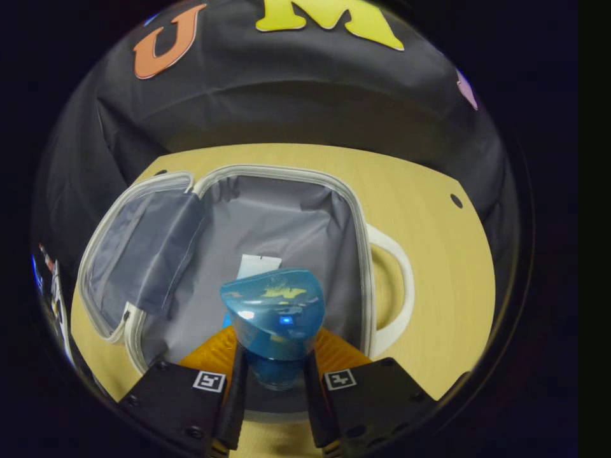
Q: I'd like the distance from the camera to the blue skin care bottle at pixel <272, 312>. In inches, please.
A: around 3.0 inches
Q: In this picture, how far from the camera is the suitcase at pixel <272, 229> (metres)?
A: around 0.313 metres
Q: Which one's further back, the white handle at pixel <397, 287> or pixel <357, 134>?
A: pixel <357, 134>
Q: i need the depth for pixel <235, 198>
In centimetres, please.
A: around 33.0 centimetres
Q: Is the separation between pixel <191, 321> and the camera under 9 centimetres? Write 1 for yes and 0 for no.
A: 0
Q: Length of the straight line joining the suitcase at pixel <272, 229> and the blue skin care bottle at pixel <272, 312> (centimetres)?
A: around 24.3 centimetres
